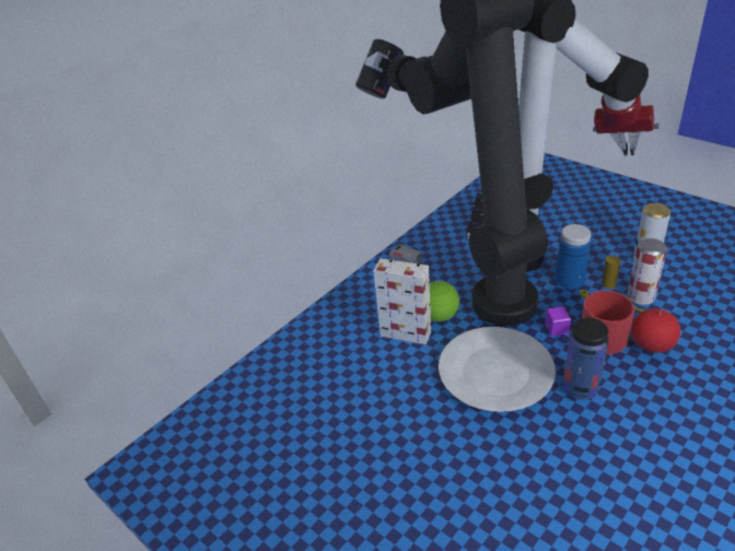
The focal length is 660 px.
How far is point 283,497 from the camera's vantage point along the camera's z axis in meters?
1.050

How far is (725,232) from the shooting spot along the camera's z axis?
1.479 metres

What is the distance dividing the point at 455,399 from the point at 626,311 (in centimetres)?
36.9

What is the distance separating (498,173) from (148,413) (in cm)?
157.4

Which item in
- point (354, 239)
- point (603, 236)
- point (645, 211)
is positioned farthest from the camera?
point (354, 239)

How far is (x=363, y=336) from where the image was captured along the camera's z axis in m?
1.323

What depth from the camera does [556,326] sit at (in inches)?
49.51

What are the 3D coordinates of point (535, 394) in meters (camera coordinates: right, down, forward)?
(0.295, 0.208, 1.151)

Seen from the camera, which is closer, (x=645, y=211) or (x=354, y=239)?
(x=645, y=211)

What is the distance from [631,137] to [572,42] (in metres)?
0.325

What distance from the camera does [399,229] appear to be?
9.585 ft

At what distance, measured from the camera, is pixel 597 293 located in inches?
48.91

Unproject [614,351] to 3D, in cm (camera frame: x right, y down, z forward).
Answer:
(46.0, 14.2, 122.2)

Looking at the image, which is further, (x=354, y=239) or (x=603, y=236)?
(x=354, y=239)

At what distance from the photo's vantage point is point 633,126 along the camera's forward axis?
4.336ft

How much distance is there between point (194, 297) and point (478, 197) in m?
1.454

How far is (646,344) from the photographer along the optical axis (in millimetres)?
1187

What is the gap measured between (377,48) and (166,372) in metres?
1.463

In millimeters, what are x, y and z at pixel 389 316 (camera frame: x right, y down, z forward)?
(44, 80, 1273)

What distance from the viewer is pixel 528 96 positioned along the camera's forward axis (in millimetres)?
1206

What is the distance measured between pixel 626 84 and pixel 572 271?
14.77 inches

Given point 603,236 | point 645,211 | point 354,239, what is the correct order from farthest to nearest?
point 354,239
point 603,236
point 645,211
